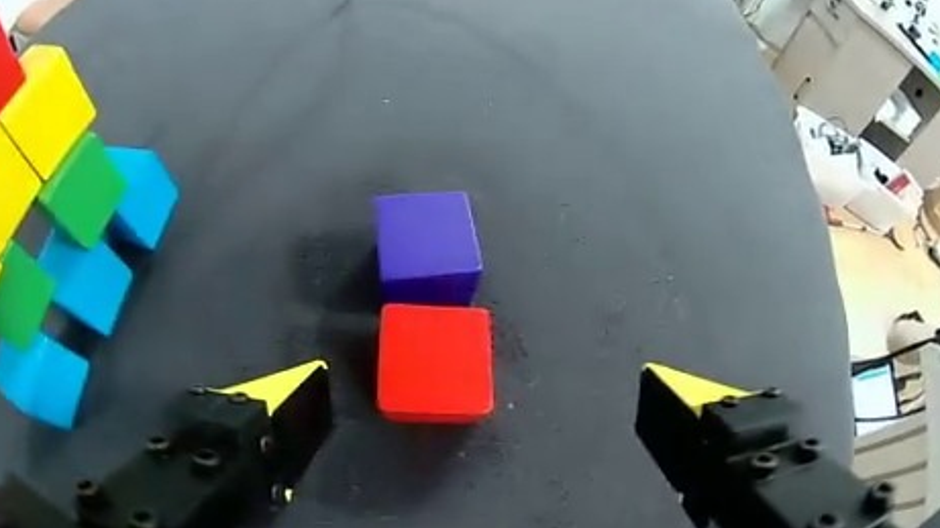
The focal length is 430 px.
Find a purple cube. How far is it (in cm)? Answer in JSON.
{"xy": [427, 245], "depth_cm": 12.9}
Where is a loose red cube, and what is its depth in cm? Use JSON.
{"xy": [437, 359], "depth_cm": 11.1}
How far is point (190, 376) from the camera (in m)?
0.12
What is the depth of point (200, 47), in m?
0.21
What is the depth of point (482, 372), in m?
0.11
